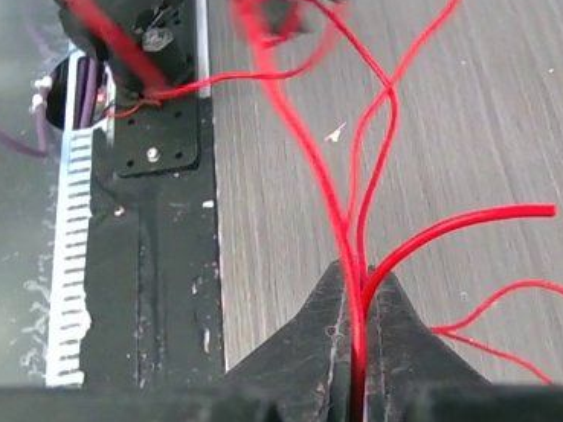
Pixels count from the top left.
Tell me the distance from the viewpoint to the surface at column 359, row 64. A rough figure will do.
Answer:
Roughly 56 centimetres
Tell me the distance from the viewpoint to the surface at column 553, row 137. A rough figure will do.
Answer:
Roughly 50 centimetres
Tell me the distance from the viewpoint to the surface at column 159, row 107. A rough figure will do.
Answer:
Roughly 57 centimetres
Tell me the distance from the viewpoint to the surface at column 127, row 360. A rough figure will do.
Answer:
Roughly 49 centimetres
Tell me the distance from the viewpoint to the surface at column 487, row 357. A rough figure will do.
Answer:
Roughly 44 centimetres
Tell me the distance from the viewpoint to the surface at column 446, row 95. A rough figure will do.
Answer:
Roughly 53 centimetres
